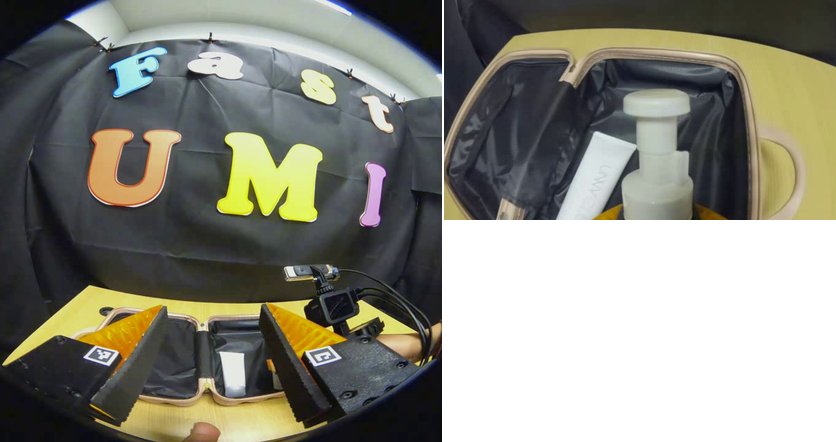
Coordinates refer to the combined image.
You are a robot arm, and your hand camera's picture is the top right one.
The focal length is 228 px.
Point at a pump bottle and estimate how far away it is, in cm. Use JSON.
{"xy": [657, 201], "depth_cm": 9.7}
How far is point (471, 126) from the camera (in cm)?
31.9
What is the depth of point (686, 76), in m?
0.351
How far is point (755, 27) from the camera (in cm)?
50.0
